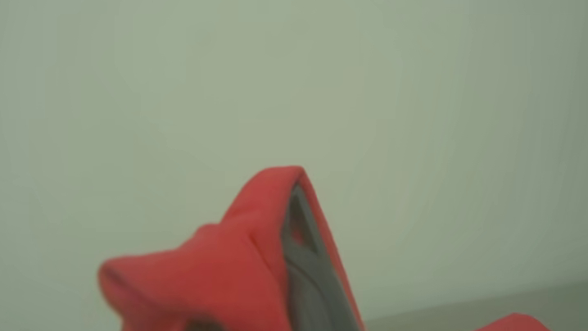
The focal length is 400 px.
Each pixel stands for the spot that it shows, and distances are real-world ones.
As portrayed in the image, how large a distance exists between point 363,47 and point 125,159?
38.0 centimetres

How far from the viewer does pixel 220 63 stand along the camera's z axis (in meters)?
0.567

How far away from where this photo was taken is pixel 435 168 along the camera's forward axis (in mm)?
605

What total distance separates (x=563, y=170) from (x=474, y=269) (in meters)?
0.202

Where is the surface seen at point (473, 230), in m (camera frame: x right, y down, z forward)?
(0.282, 0.101, 0.626)

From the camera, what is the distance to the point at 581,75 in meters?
0.574

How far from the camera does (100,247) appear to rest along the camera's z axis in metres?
0.621

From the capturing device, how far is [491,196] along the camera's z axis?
0.613 metres

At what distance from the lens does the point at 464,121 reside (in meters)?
0.590

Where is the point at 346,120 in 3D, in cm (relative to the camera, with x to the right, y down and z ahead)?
(7.6, -6.7, 58.9)

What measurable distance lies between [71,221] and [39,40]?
265 mm

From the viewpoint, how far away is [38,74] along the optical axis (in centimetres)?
56.3

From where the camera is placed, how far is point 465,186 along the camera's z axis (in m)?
0.611

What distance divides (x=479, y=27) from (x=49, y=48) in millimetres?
596

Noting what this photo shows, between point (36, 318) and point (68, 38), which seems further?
point (36, 318)

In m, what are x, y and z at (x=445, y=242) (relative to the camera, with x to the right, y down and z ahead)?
(0.240, 0.120, 0.630)

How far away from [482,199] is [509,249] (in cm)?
9.9

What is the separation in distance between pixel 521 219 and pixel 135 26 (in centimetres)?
63.6

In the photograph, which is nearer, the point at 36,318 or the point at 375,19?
the point at 375,19

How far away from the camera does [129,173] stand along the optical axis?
0.598 meters
